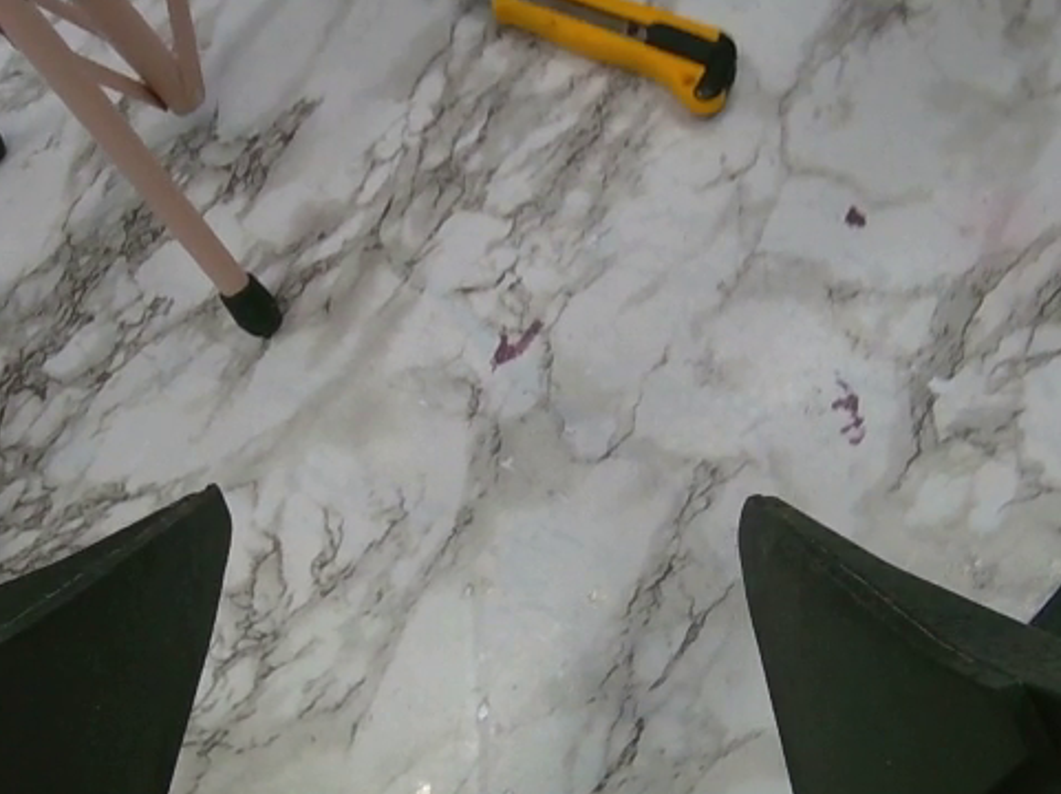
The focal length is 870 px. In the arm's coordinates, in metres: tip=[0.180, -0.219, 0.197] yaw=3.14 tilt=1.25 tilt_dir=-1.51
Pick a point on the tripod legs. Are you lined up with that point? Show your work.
Tripod legs: at (95, 87)
Where the gripper would land if it went straight down: (599, 636)
Gap right in the image ≈ -0.154 m
Gap up in the image ≈ 0.174 m
Image right, in the arm's axes = (cos(yaw), sin(yaw)) = (cos(3.14), sin(3.14)) = (-1.000, 0.002)
Image up, in the arm's axes = (-sin(yaw), cos(yaw)) = (-0.002, -1.000)
Move = gap right · image right + gap up · image up = -0.154 · (-1.000, 0.002) + 0.174 · (-0.002, -1.000) = (0.154, -0.174) m
Goal = tip + move = (0.180, -0.219) + (0.154, -0.174) = (0.334, -0.393) m
Length of the move = √(0.154² + (-0.174)²) = 0.232 m
Lined up (within 0.02 m)? 0.232 ≥ 0.02, so no
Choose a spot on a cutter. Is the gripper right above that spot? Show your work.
Cutter: at (607, 34)
Where the gripper would land if it went straight down: (599, 636)
Gap right in the image ≈ 0.016 m
Gap up in the image ≈ 0.256 m
Image right, in the arm's axes = (cos(yaw), sin(yaw)) = (cos(3.14), sin(3.14)) = (-1.000, 0.002)
Image up, in the arm's axes = (-sin(yaw), cos(yaw)) = (-0.002, -1.000)
Move = gap right · image right + gap up · image up = 0.016 · (-1.000, 0.002) + 0.256 · (-0.002, -1.000) = (-0.017, -0.256) m
Goal = tip + move = (0.180, -0.219) + (-0.017, -0.256) = (0.163, -0.475) m
Length of the move = √((-0.017)² + (-0.256)²) = 0.257 m
Lined up (within 0.02 m)? 0.257 ≥ 0.02, so no
